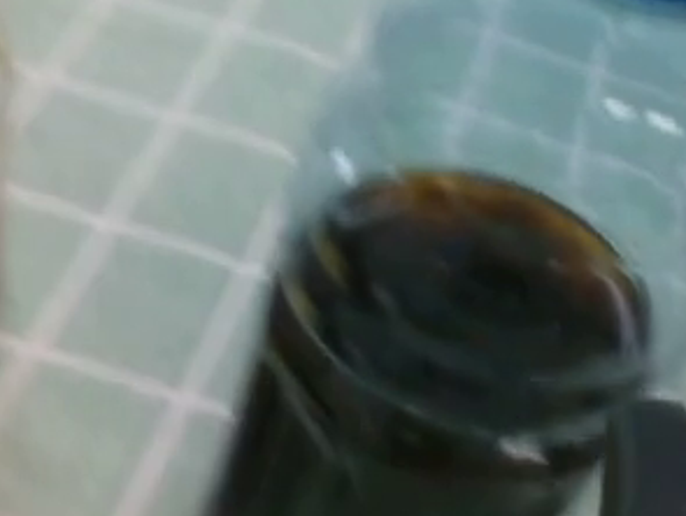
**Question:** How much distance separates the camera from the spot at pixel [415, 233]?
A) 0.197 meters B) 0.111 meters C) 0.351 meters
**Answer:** A) 0.197 meters

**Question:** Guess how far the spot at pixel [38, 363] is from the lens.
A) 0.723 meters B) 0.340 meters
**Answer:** B) 0.340 meters

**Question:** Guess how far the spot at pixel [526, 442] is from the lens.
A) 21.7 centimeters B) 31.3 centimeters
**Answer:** A) 21.7 centimeters

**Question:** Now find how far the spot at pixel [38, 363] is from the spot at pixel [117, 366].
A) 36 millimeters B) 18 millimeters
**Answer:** B) 18 millimeters

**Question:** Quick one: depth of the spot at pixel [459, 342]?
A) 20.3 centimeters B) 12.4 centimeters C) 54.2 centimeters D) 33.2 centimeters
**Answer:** A) 20.3 centimeters

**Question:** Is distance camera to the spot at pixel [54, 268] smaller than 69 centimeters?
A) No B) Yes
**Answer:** B) Yes

